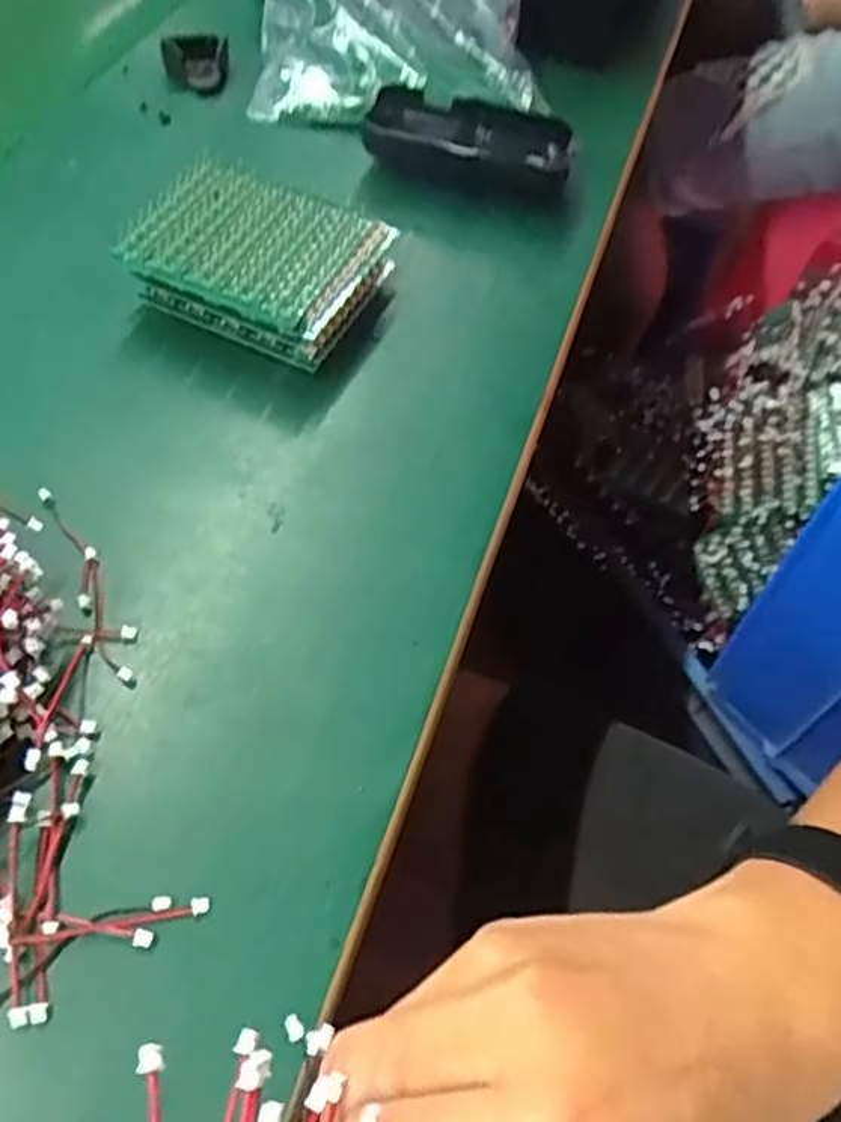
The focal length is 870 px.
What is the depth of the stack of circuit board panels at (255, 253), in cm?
38.9
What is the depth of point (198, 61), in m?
0.490
